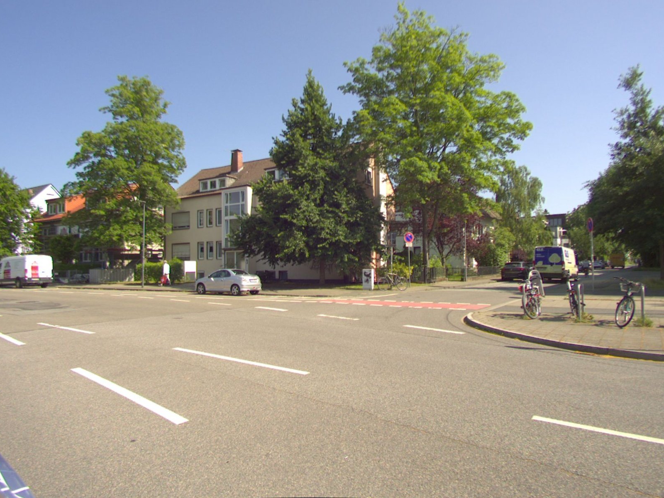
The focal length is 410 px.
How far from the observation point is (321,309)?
1393 cm

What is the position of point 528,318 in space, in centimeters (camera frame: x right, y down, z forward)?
(500, 172, 1078)

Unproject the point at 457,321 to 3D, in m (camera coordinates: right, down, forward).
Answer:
(3.31, 1.85, 11.12)

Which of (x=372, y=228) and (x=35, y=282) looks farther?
(x=35, y=282)

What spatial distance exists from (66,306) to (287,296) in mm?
9881

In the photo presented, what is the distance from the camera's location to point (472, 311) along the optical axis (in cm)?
1331

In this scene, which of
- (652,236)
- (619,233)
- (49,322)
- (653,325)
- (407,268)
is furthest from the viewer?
(407,268)

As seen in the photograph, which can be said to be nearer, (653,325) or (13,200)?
(653,325)

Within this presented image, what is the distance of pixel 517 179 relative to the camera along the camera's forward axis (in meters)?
50.7

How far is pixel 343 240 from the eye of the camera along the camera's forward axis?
909 inches

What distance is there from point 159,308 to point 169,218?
26.2 meters

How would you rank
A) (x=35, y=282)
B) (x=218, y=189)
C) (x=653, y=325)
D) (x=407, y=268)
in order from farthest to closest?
(x=218, y=189) → (x=35, y=282) → (x=407, y=268) → (x=653, y=325)

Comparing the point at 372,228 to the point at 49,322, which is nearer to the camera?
the point at 49,322

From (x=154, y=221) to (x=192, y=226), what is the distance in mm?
3345

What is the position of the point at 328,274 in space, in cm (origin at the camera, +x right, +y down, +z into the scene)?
(-25, 183, 3036)

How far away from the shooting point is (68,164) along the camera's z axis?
33.1 metres

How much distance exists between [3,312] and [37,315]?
7.73ft

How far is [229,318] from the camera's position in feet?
37.3

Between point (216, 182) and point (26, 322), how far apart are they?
26801 millimetres

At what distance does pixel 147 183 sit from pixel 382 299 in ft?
75.4

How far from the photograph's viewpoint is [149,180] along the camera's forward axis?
31736 mm

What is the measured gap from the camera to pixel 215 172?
42314mm

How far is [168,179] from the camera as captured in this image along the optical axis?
124 ft
